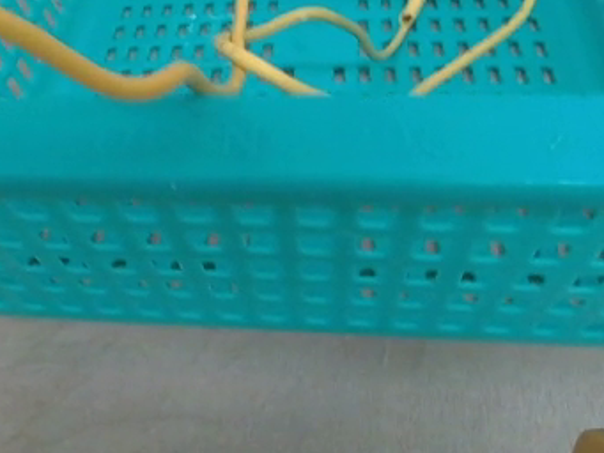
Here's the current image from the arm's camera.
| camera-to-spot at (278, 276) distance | 14.6 centimetres. |
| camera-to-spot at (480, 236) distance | 12.3 centimetres. |
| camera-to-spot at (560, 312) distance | 15.9 centimetres. |
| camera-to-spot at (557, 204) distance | 8.6 centimetres. |
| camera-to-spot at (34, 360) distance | 18.4 centimetres. |
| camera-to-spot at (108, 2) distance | 28.8 centimetres. |
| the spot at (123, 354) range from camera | 18.5 centimetres. |
